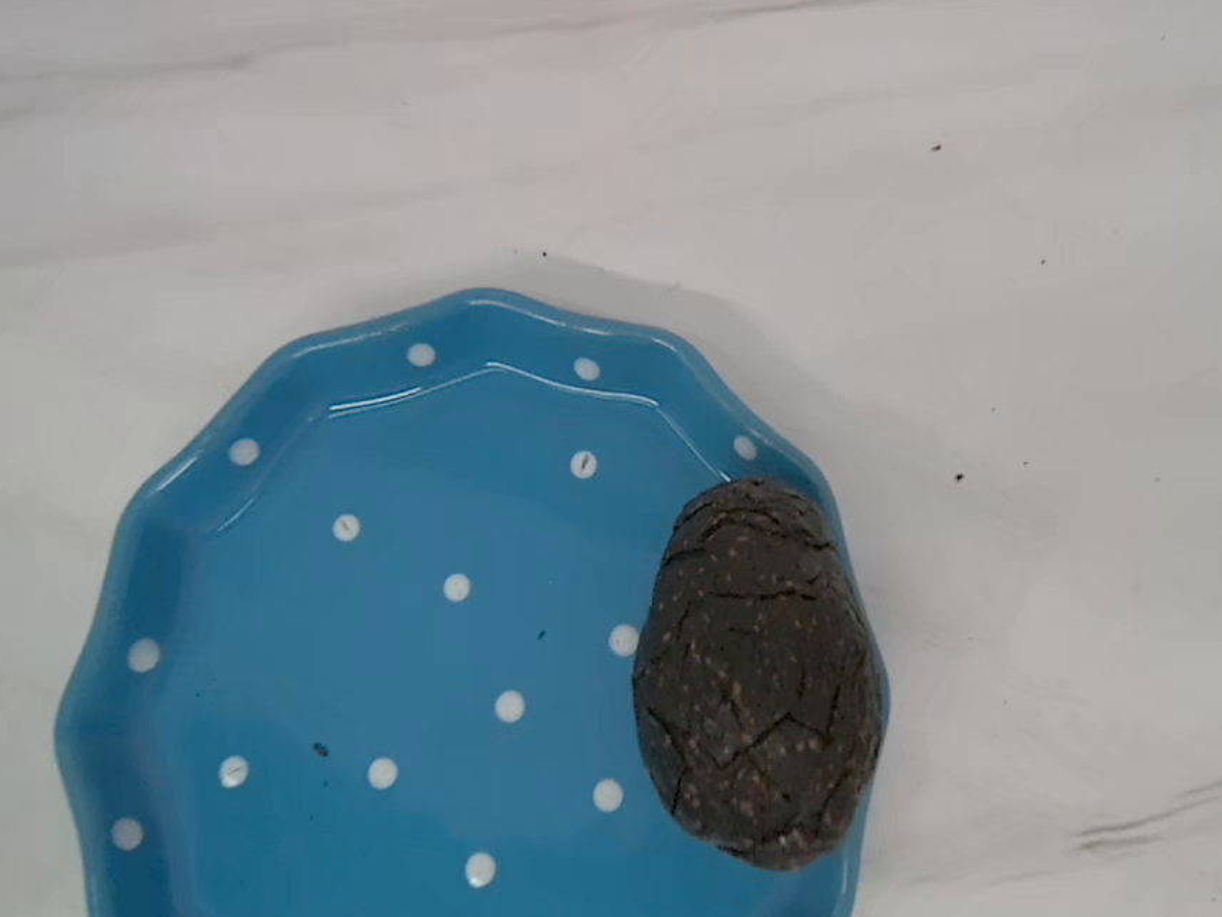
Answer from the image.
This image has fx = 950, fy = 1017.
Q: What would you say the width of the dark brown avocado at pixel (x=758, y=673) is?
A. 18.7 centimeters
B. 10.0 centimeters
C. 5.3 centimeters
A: C
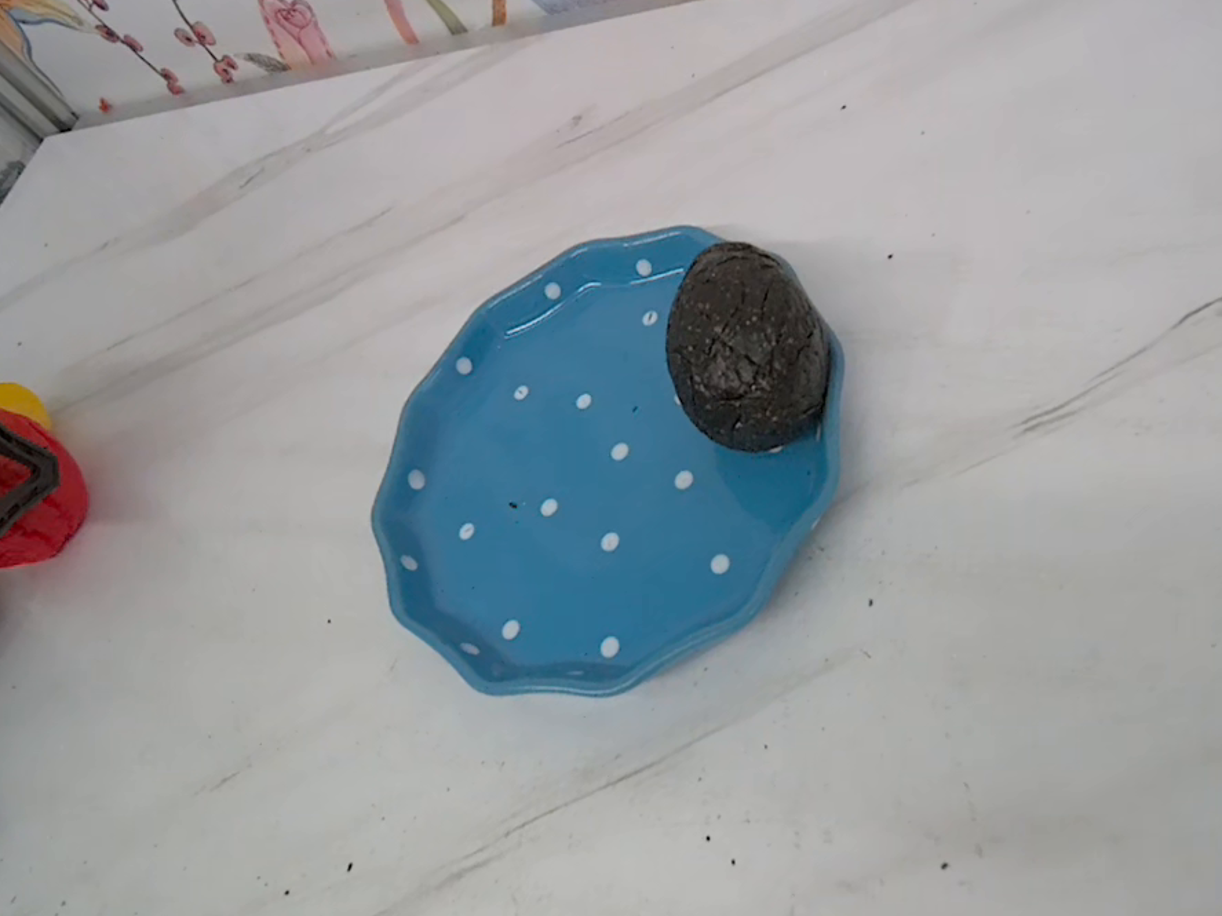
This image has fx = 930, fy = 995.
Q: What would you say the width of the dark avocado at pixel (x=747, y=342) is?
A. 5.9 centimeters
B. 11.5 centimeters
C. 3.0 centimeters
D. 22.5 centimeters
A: A
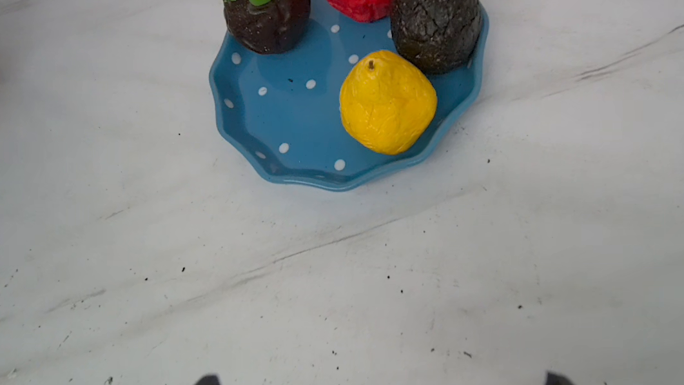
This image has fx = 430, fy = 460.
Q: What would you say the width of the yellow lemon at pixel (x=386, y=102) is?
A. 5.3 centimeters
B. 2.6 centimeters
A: A
